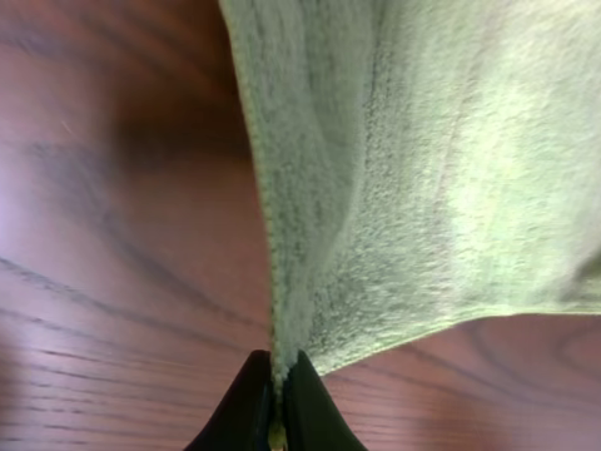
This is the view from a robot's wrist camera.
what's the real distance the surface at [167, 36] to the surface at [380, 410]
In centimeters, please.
About 20.8 cm.
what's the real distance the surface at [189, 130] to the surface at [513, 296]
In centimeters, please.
About 19.5 cm.
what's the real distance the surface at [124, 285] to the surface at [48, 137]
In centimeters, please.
About 5.5 cm.
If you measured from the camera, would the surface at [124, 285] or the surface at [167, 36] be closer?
It's the surface at [167, 36].
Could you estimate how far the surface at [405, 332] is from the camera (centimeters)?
Roughly 20.6 cm from the viewpoint.
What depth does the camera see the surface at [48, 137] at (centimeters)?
It's 11.4 cm away.
